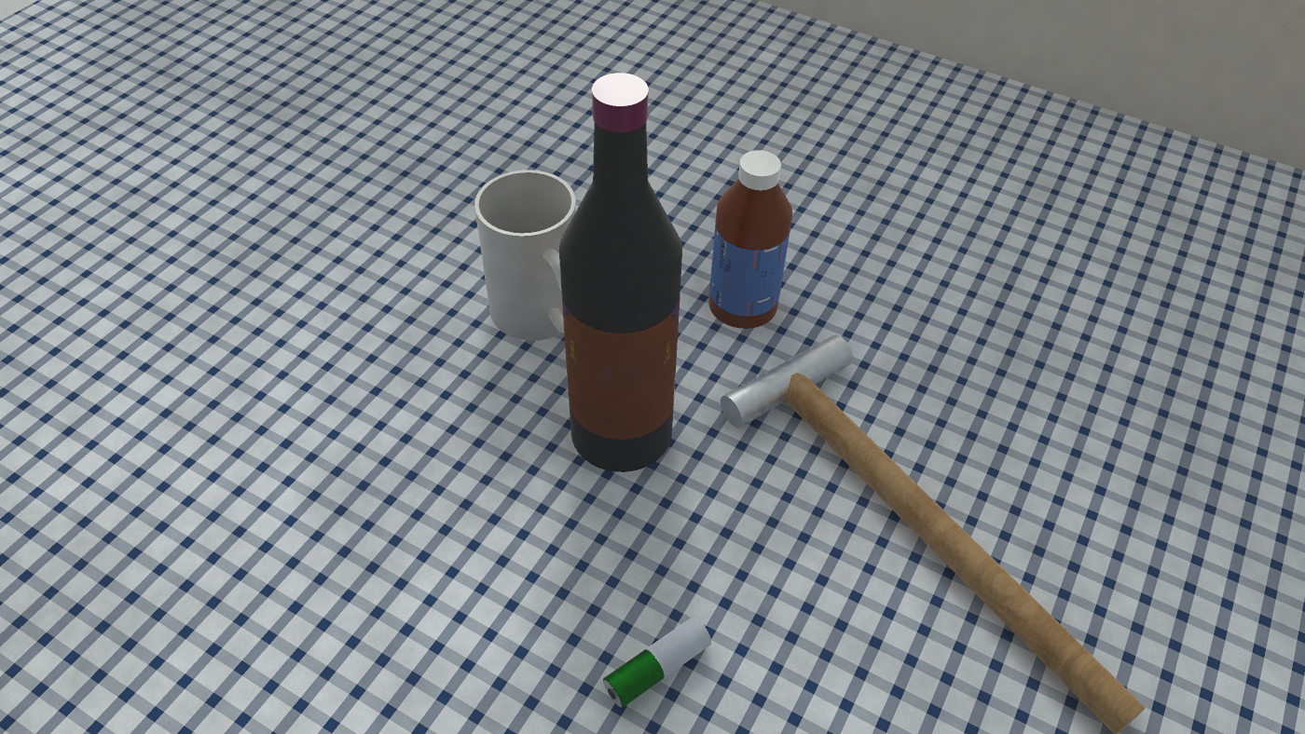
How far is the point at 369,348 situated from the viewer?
0.83 meters

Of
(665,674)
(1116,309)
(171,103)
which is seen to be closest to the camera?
(665,674)

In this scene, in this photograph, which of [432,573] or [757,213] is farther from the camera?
[757,213]

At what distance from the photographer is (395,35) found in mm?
1122

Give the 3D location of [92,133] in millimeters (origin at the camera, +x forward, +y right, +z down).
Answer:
(1002, -538, -225)

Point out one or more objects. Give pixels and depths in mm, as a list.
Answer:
- battery [656,661]: 642 mm
- bottle [621,292]: 617 mm

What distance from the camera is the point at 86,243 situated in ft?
2.96

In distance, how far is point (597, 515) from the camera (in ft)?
2.41

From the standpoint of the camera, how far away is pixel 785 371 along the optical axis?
78.9 centimetres

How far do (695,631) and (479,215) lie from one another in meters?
0.34

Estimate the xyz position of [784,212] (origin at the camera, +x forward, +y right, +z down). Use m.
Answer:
(0.779, 0.099, -0.115)

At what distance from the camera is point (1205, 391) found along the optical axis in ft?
2.69

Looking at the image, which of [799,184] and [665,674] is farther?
[799,184]

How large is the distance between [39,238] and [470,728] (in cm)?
60.2

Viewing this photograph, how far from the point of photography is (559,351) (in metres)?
0.83

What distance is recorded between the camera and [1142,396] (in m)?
0.81

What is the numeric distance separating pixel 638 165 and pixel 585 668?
31.6 centimetres

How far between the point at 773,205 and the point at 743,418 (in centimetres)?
15.9
